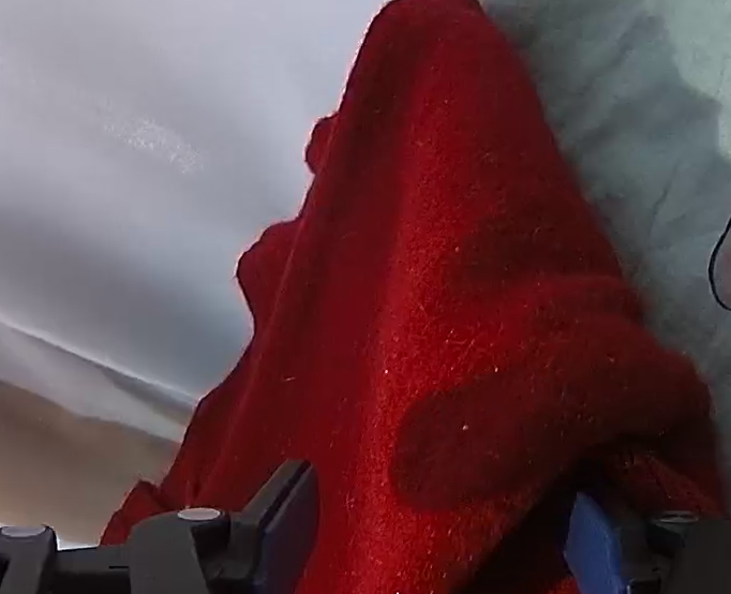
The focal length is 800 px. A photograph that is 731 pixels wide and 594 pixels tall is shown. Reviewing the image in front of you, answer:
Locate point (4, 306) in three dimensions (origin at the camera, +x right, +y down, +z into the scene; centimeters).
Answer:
(-20.7, 0.5, 42.8)

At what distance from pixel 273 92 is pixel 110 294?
150 millimetres

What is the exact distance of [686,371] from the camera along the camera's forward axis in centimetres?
14.3

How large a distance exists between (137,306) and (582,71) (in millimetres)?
309

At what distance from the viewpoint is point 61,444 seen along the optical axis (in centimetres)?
50.2

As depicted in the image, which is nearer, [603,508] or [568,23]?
[603,508]

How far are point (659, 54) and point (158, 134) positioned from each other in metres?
0.279

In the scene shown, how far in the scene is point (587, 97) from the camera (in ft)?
0.769

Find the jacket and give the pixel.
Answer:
(454, 252)

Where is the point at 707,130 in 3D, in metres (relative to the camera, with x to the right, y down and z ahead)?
(0.085, -0.042, 0.186)

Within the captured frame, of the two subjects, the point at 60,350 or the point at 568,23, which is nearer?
the point at 568,23

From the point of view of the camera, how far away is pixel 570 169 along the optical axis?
0.228 m

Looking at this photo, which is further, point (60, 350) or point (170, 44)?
point (60, 350)

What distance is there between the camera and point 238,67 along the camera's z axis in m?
0.400

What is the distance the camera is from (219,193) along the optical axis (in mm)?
439

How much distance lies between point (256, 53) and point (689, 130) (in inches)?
10.38

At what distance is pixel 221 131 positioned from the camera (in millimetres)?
419

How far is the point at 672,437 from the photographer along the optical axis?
14.1 cm
